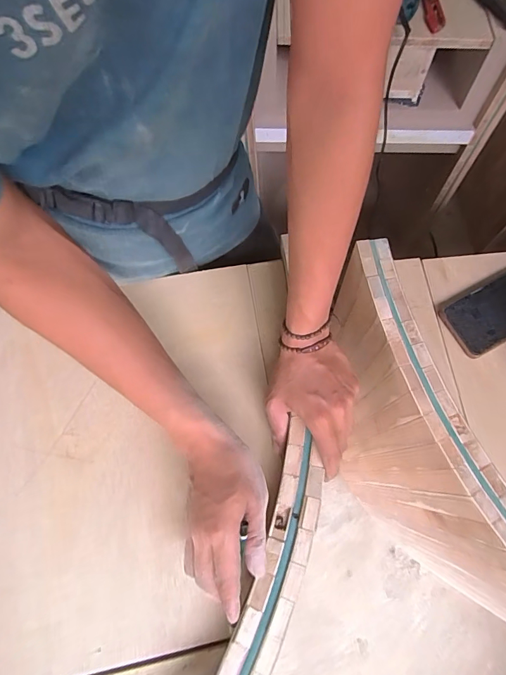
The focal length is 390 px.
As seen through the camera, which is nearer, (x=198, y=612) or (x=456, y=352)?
(x=198, y=612)

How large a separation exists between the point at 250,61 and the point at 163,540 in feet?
1.504

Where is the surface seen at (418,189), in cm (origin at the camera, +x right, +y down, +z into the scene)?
(53.5, -48.0, 118.7)

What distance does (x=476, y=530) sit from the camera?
43.5 centimetres

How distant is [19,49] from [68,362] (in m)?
0.371

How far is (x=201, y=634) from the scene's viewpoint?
0.415 meters

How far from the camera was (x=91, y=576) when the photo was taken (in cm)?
43.9

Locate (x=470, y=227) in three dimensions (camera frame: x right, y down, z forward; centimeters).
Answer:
(86.4, -44.0, 144.8)

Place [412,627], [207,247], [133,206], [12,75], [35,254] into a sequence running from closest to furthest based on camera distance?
[12,75]
[35,254]
[133,206]
[207,247]
[412,627]

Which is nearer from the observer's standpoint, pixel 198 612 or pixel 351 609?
pixel 198 612

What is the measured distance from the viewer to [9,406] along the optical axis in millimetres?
500

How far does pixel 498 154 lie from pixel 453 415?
4.374 feet

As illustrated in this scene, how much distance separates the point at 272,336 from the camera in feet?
1.686

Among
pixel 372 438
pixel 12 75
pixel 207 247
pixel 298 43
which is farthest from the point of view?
pixel 372 438

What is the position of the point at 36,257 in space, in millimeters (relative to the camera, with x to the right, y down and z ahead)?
(-167, -64, 323)

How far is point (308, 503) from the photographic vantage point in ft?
1.339

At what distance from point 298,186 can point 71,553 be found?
437 millimetres

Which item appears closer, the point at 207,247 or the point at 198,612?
the point at 198,612

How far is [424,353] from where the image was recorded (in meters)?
0.455

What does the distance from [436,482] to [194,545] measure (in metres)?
0.297

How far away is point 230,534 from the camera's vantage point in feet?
1.163

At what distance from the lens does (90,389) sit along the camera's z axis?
0.497 metres

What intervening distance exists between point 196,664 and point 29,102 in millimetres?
482
